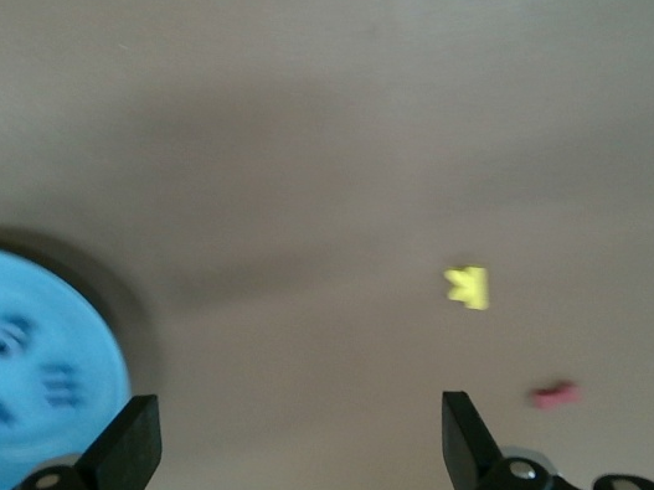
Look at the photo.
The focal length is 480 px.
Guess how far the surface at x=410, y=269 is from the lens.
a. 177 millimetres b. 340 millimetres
b.
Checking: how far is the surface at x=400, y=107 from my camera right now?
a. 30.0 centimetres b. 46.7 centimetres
a.
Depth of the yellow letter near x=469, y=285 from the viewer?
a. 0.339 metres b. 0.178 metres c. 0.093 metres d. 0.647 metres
a.
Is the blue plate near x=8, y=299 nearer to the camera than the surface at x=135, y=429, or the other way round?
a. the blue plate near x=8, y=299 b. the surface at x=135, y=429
b.
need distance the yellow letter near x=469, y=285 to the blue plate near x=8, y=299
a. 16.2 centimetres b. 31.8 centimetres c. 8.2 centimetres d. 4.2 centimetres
b.
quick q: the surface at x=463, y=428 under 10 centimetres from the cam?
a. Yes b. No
b.
